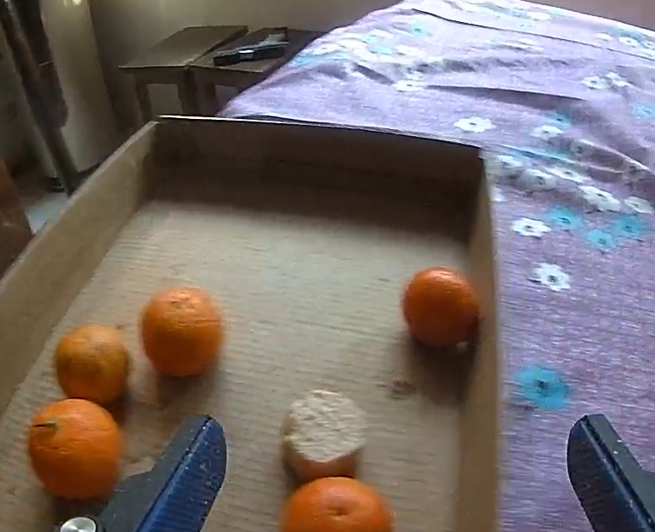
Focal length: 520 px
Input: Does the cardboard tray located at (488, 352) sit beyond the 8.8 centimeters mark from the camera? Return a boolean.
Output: true
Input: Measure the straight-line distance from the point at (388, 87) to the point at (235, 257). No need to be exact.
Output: 25 centimeters
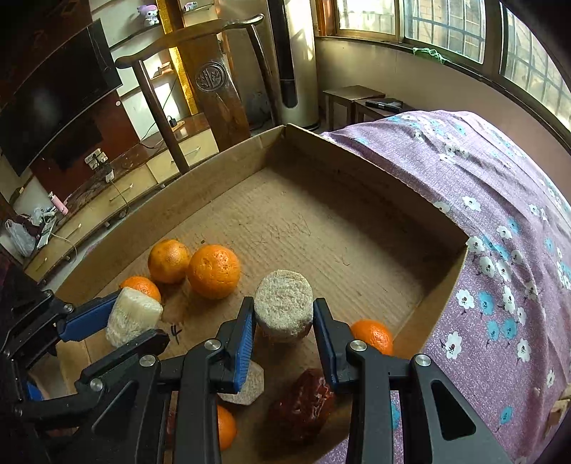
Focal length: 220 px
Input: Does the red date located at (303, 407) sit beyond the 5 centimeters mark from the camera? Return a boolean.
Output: true
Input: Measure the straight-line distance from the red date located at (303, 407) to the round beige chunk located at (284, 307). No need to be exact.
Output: 5 centimeters
